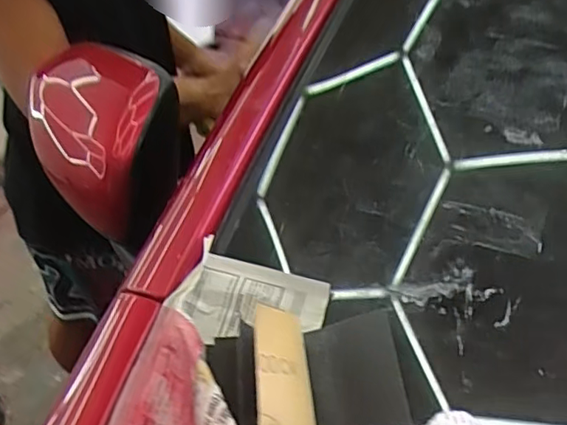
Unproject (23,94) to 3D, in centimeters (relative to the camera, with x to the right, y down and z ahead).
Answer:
(-34.3, -15.7, 77.6)

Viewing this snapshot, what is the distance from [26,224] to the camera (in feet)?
3.828

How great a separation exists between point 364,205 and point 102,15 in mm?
831

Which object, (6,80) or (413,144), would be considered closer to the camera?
(413,144)

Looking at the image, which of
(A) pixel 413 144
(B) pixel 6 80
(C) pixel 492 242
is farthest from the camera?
(B) pixel 6 80

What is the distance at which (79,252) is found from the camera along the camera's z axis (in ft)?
3.820

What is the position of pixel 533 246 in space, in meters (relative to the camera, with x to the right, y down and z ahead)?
(0.144, 0.020, 0.340)

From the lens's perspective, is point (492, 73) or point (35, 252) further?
point (35, 252)

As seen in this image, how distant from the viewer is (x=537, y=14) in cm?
42.7

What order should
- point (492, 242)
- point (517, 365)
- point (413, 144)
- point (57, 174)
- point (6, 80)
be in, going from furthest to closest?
1. point (6, 80)
2. point (57, 174)
3. point (413, 144)
4. point (492, 242)
5. point (517, 365)

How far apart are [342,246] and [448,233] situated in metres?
0.065

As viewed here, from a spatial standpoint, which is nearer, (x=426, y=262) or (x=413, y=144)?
(x=426, y=262)

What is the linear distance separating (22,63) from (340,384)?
0.642 m

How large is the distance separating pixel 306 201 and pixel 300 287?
65mm

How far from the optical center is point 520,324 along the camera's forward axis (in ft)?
1.060

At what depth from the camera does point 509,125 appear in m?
0.388

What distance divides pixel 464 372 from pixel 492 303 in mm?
43

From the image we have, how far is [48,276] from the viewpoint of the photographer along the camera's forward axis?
1.232 m

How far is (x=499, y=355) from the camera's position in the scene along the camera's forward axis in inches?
12.52

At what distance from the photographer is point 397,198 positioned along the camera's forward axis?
0.375 metres

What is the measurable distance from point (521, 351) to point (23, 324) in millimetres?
2124

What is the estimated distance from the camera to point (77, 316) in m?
1.295

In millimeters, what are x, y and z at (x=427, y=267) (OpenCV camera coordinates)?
(86, 33, 350)
